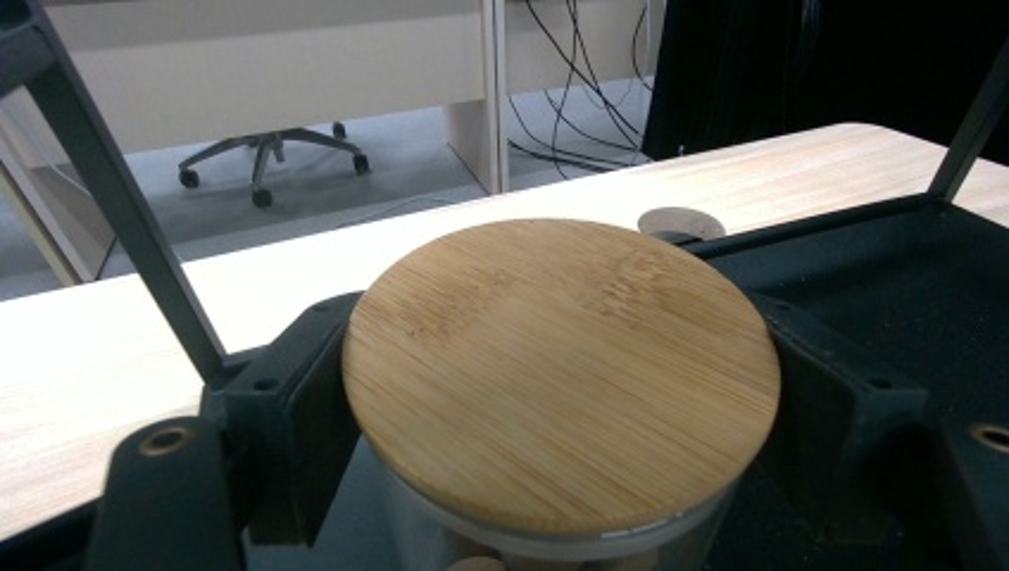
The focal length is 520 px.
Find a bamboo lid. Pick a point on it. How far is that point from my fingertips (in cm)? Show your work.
Where the fingertips would meet: pixel (548, 320), depth ≈ 11.4 cm
Bamboo lid: pixel (562, 358), depth ≈ 6.7 cm
Ahead = object depth − fingertip depth = 6.7 − 11.4 = -4.7 cm
Right of the fingertips ≈ -0.2 cm
Down from the fingertips ≈ 0.2 cm
Distance = √(ahead² + right² + down²) = √((-4.7)² + (-0.2)² + 0.2²) = 4.7 cm
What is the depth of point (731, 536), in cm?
14.8
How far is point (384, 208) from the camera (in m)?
1.646
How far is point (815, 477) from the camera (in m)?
0.071
